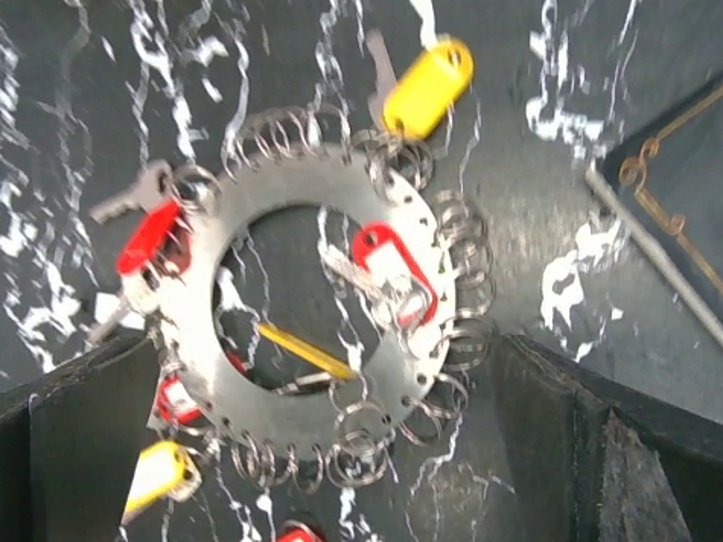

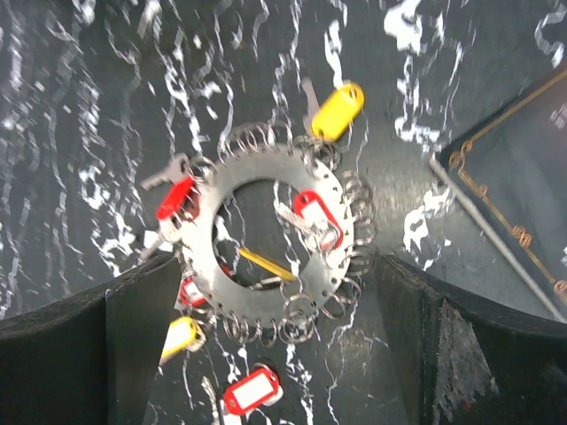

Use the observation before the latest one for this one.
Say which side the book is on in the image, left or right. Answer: right
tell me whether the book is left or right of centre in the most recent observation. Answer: right
